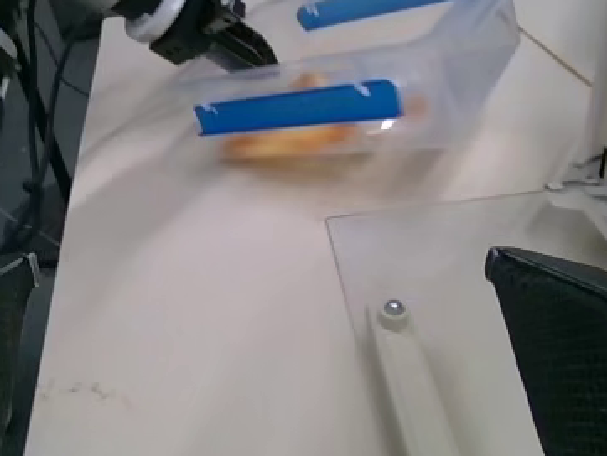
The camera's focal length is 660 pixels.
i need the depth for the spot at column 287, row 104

About 38.3 cm

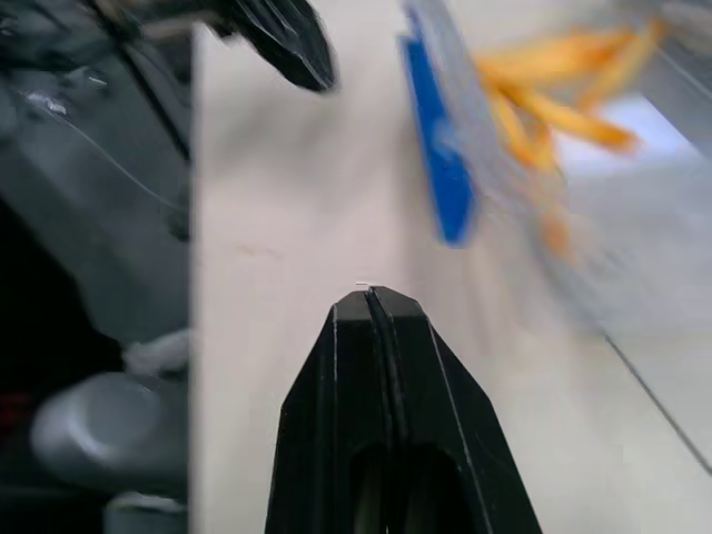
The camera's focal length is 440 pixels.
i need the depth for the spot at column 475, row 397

About 6.5 cm

